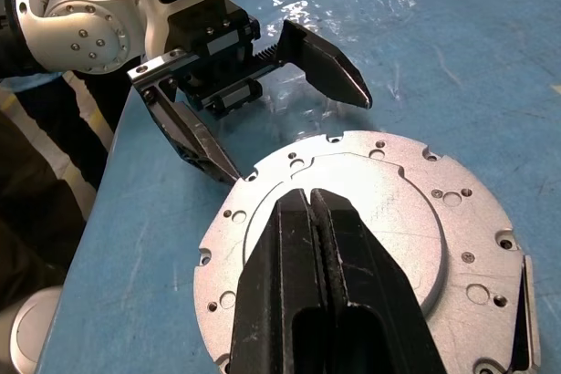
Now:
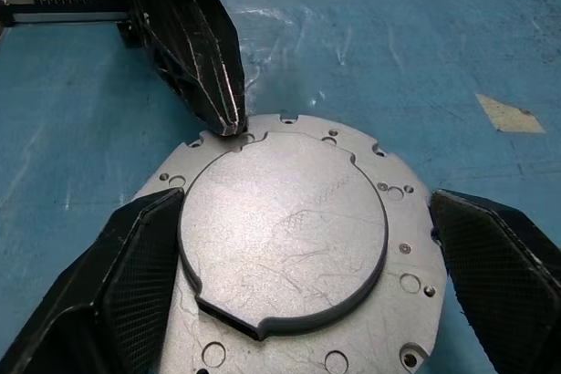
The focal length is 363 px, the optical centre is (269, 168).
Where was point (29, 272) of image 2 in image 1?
[155, 352]
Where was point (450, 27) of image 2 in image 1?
[502, 30]
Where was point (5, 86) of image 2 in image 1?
[115, 195]
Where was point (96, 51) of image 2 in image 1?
hidden
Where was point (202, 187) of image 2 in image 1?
hidden
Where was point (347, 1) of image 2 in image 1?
[387, 39]
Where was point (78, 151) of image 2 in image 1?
[178, 237]
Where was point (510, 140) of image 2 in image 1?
out of view
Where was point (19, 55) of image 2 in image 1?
[121, 167]
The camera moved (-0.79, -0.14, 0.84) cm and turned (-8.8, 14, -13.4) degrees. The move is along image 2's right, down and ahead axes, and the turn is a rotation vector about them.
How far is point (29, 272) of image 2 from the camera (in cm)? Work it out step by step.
In image 1: (155, 352)
Lens distortion: small
Without the rotation = (155, 352) rotated by (8.8, -14, 13.4) degrees = (21, 262)
Parallax in y = 262 - 272 = -10 px
Pixels from centre = 262 - 168 = 94 px
Depth = (focal length · move down - pixels from centre · move ahead) / parallax = (363 · (-0.14) - 94 · 0.84) / (-10) = (-50.82 - 78.96) / (-10) = -129.78 / (-10) = 13.0 cm
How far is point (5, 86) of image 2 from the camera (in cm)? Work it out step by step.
In image 1: (115, 195)
Lens distortion: small
Without the rotation = (115, 195) rotated by (8.8, -14, 13.4) degrees = (-1, 85)
Parallax in x = -1 - 5 = -6 px, too small to triangulate
Estimated depth ≈ 19.0 cm
